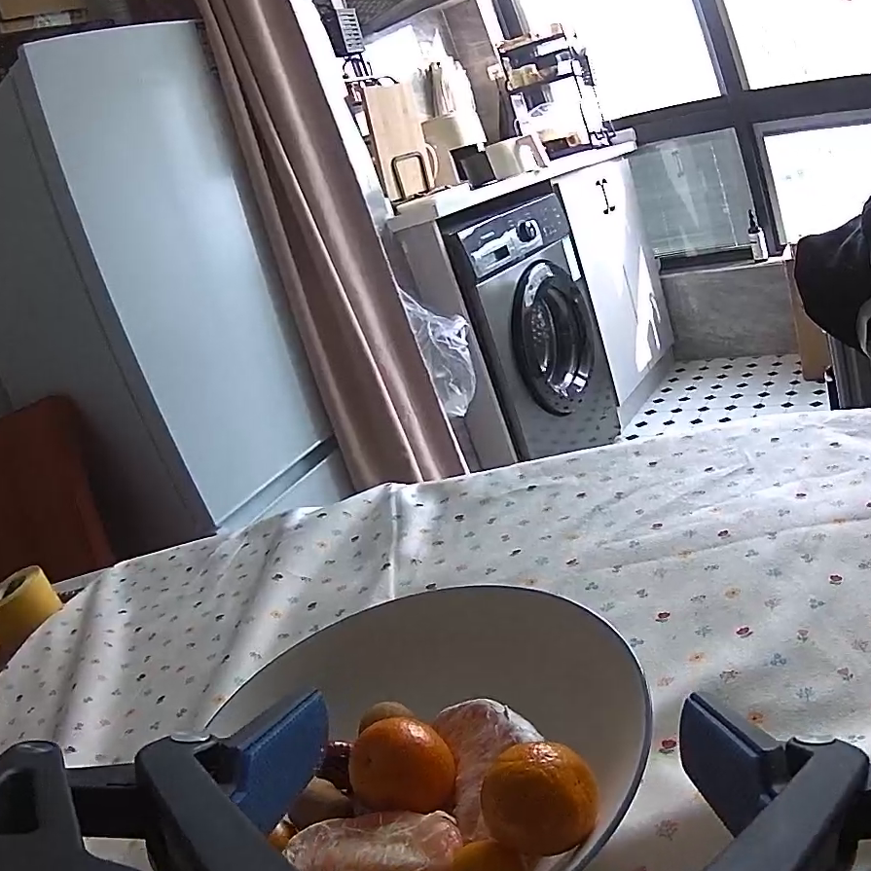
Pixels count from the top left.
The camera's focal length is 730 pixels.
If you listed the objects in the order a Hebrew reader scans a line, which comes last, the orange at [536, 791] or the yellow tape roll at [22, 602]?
the yellow tape roll
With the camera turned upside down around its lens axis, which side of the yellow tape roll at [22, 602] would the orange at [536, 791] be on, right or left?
left
